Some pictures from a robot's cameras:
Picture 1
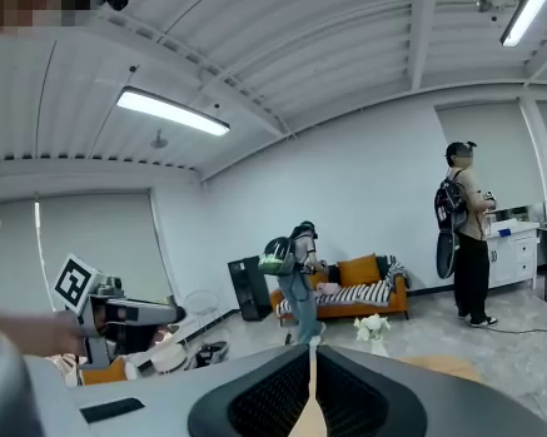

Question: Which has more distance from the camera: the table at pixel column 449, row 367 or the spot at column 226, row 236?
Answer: the spot at column 226, row 236

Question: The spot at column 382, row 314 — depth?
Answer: about 1.81 metres

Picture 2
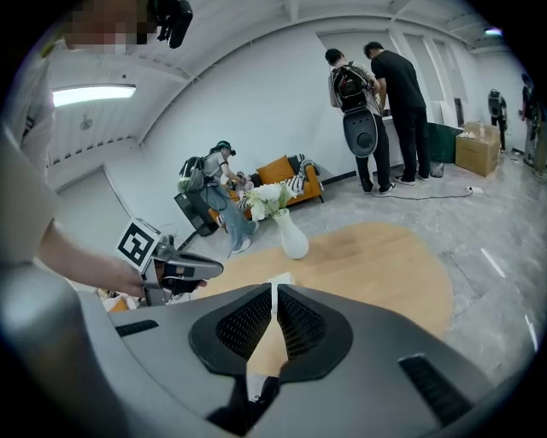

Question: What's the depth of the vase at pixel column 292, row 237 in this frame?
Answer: about 0.45 metres

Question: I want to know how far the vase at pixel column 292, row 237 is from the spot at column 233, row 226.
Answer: about 1.16 metres

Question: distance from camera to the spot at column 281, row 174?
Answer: about 1.88 metres

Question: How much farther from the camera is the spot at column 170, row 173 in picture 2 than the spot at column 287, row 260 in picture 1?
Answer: 0.52 metres

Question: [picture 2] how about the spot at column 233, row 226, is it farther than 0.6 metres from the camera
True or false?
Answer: true

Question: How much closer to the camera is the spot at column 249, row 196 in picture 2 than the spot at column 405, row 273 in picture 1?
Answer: 1.21 metres

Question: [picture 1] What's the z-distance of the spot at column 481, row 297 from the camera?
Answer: about 0.89 metres

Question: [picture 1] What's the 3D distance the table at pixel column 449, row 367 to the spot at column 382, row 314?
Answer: about 1.55 metres

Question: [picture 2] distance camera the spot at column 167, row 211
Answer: about 2.33 metres

